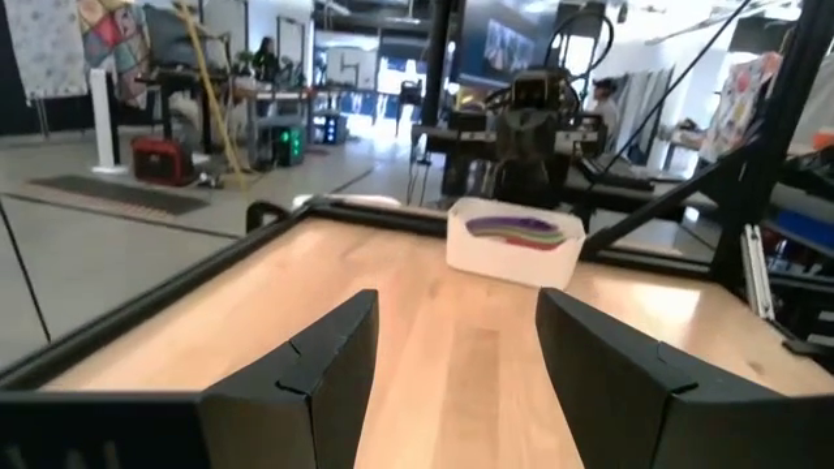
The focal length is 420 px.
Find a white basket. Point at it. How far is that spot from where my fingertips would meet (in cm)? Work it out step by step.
Where the fingertips would meet: at (459, 312), depth ≈ 11.0 cm
White basket: at (512, 258), depth ≈ 58.8 cm
Ahead = object depth - fingertip depth = 58.8 - 11.0 = 47.8 cm
Right of the fingertips ≈ 11.8 cm
Down from the fingertips ≈ 0.8 cm
Distance = √(ahead² + right² + down²) = √(47.8² + 11.8² + 0.8²) = 49.2 cm
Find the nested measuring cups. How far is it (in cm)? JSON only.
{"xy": [523, 231], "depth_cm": 61.7}
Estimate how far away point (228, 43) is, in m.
4.302
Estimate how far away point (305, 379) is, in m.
0.062
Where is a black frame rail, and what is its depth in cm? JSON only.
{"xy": [155, 306], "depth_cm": 42.6}
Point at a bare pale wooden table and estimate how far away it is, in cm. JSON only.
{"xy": [390, 261], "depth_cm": 63.0}
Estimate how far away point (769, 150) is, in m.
0.618
